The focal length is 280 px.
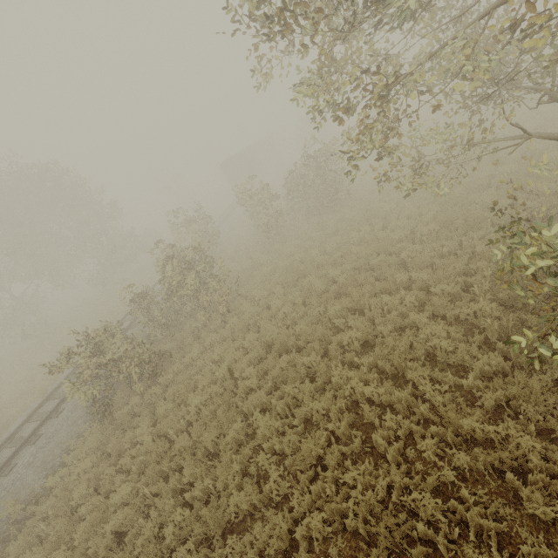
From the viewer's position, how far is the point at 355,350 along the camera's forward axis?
8172mm

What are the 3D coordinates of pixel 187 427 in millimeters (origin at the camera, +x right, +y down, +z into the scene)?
(-2794, 4558, 8555)

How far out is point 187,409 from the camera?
8.87m

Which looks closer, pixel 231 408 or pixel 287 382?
pixel 231 408

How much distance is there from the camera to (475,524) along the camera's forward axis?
4.18 meters

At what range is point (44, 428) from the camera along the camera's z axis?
35.4ft

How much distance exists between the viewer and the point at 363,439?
6008 mm

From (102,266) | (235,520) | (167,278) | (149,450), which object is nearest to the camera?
(235,520)

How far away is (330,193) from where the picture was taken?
667 inches

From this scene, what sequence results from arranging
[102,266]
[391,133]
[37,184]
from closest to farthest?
[391,133], [37,184], [102,266]

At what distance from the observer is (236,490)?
609 cm

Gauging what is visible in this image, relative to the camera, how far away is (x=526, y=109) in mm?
18156

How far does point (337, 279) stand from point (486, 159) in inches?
403

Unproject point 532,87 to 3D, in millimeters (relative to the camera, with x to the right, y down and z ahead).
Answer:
(5826, -4402, 6418)

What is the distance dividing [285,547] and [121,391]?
9.22 metres

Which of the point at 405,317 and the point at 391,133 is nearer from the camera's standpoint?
the point at 391,133

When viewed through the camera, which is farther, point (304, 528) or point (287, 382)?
point (287, 382)

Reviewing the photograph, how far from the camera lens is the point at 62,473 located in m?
8.73

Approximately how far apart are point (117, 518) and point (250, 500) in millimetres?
3737

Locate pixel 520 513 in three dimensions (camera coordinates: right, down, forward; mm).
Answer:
(3615, 3523, 4184)

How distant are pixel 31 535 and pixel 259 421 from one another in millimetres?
6667

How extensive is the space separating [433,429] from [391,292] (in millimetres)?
4919
